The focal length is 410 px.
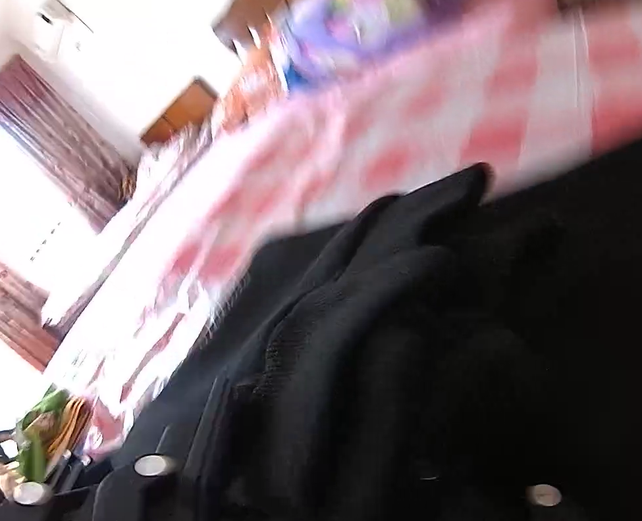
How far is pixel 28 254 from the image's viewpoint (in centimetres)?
333.6

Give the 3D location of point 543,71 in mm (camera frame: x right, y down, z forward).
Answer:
(214, -183, 315)

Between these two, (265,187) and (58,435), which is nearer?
(265,187)

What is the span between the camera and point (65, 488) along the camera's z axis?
0.687ft

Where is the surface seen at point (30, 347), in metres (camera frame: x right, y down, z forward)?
(-2.822, 0.801, 3.159)

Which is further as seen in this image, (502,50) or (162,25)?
(162,25)

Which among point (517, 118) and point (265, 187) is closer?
point (517, 118)

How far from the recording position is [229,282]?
0.46 meters

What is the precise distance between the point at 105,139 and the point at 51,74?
1.04m

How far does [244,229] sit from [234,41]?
83.22 inches

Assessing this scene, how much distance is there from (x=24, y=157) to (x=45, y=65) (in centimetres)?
108.4

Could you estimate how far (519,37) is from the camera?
0.39 m

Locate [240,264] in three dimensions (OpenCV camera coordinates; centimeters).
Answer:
(-9.5, 0.4, 47.4)

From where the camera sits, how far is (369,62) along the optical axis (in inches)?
46.73

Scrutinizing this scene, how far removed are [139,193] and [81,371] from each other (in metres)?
2.94

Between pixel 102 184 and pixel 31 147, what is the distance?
920 mm

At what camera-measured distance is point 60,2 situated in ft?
8.04

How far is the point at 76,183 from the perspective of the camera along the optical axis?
12.058ft

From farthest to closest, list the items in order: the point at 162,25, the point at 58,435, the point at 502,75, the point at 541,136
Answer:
the point at 162,25 → the point at 58,435 → the point at 502,75 → the point at 541,136

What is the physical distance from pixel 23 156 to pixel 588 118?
454.2 cm

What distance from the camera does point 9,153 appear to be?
10.394 ft

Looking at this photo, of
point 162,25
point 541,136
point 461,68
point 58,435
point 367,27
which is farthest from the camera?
point 162,25

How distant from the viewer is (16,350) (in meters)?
3.07
